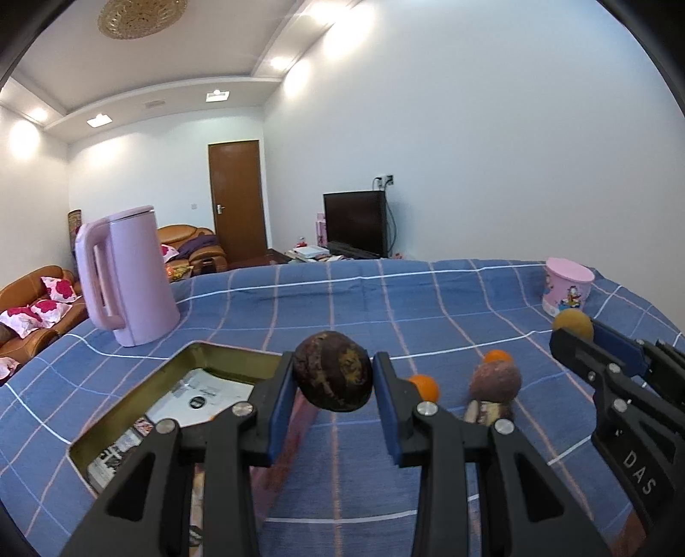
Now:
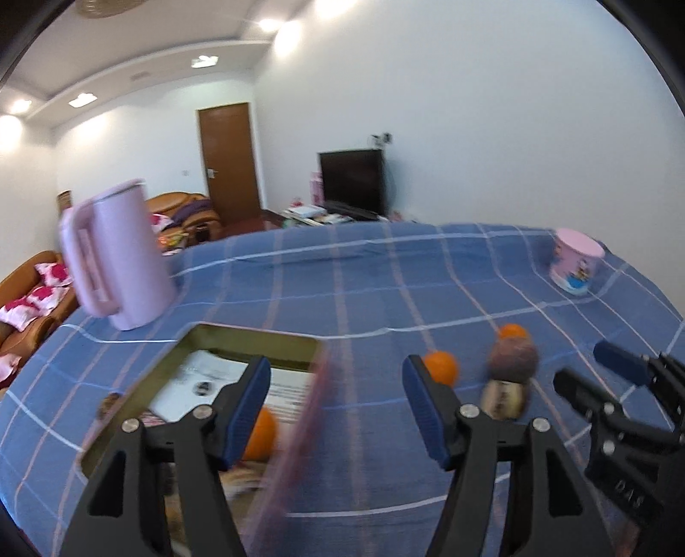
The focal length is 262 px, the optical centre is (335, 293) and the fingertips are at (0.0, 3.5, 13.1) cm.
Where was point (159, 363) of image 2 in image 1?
[159, 376]
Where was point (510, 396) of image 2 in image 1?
[489, 414]
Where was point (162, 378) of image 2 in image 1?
[160, 390]
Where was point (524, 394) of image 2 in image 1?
[505, 413]
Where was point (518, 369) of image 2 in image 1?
[499, 390]
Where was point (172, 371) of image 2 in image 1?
[170, 385]
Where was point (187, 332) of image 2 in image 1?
[187, 350]
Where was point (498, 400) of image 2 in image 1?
[477, 418]
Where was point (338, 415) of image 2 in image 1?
[319, 432]
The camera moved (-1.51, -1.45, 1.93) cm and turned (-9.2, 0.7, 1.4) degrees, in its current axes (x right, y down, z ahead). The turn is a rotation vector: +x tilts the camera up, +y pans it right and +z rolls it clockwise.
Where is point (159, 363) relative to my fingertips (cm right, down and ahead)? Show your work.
Same point in image 1: (159, 376)
Lens distortion: too large to triangulate
Depth ≈ 19.3 cm
Right of the camera ≈ -15.9 cm
Down from the camera ≈ 6.3 cm
Offset = (right, down, depth) - fingertips = (-15.9, 6.3, 19.3) - (0.0, 3.5, 13.1) = (-15.9, 2.8, 6.2) cm
Would the fingertips close on that exact spot? no
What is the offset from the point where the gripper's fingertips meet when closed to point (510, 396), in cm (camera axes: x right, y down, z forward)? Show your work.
Same point in image 1: (489, 414)
Lens distortion: too large to triangulate
Depth ≈ 15.3 cm
Right of the camera ≈ 13.1 cm
Down from the camera ≈ 7.7 cm
Offset = (right, down, depth) - fingertips = (13.1, 7.7, 15.3) - (0.0, 3.5, 13.1) = (13.1, 4.2, 2.2) cm
Would the fingertips close on that exact spot? no
